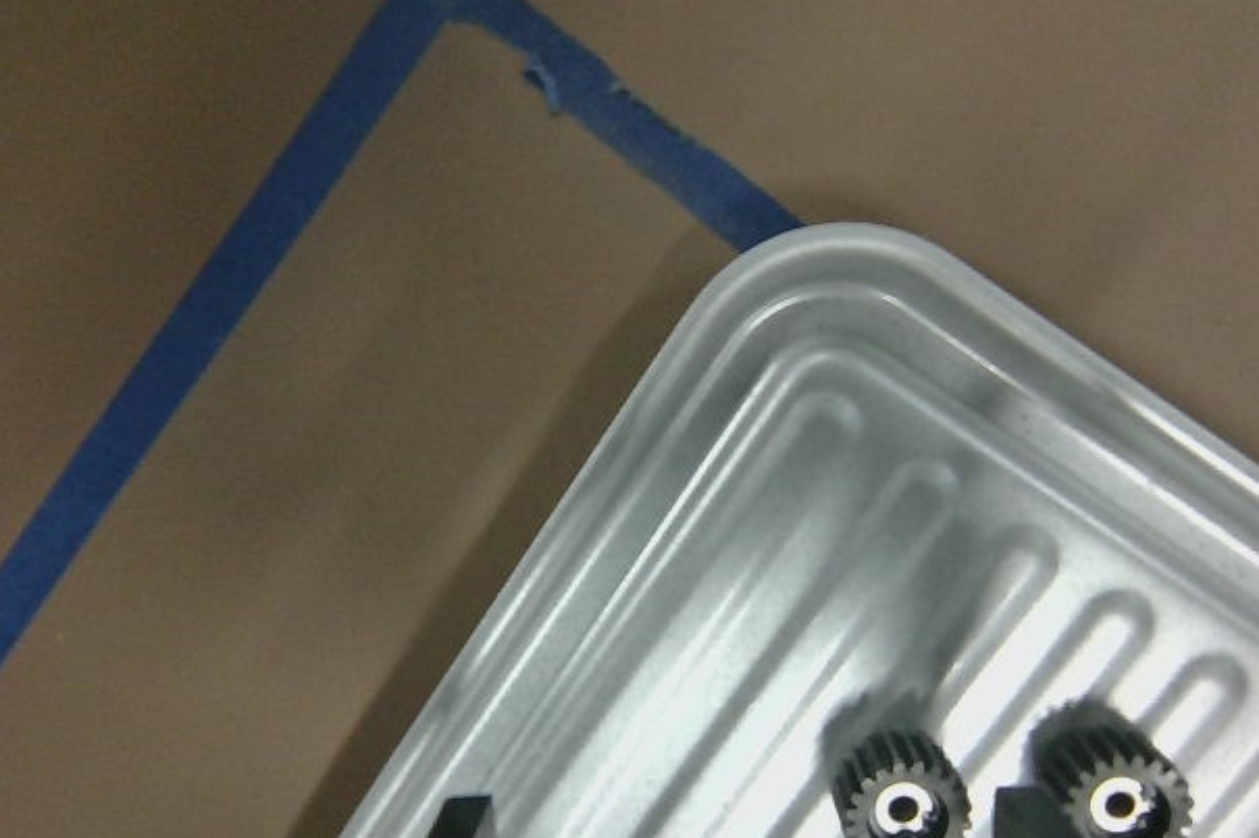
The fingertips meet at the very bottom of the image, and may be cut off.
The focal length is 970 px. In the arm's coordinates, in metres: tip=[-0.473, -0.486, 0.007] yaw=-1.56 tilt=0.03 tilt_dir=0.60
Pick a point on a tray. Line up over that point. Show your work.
Tray: pixel (685, 468)
Where the gripper would land: (736, 802)
Error right in the image ≈ -0.007 m
Error up in the image ≈ 0.059 m
Image right, in the arm's axes = (cos(yaw), sin(yaw)) = (cos(-1.56), sin(-1.56)) = (0.011, -1.000)
Image up, in the arm's axes = (-sin(yaw), cos(yaw)) = (1.000, 0.011)
Move = error right × image right + error up × image up = -0.007 × (0.011, -1.000) + 0.059 × (1.000, 0.011) = (0.059, 0.008) m
New position = tip + move = (-0.473, -0.486) + (0.059, 0.008) = (-0.414, -0.478) m
Length of the move = √(0.059² + 0.008²) = 0.060 m
Lined up before the move (within 0.02 m)? 0.060 ≥ 0.02, so no
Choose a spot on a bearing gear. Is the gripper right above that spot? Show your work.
Bearing gear: pixel (902, 805)
Where the gripper would land: (736, 802)
Error right in the image ≈ 0.028 m
Error up in the image ≈ 0.002 m
Image right, in the arm's axes = (cos(yaw), sin(yaw)) = (cos(-1.56), sin(-1.56)) = (0.011, -1.000)
Image up, in the arm's axes = (-sin(yaw), cos(yaw)) = (1.000, 0.011)
Move = error right × image right + error up × image up = 0.028 × (0.011, -1.000) + 0.002 × (1.000, 0.011) = (0.002, -0.028) m
New position = tip + move = (-0.473, -0.486) + (0.002, -0.028) = (-0.471, -0.514) m
Length of the move = √(0.002² + (-0.028)²) = 0.028 m
Lined up (within 0.02 m)? 0.028 ≥ 0.02, so no
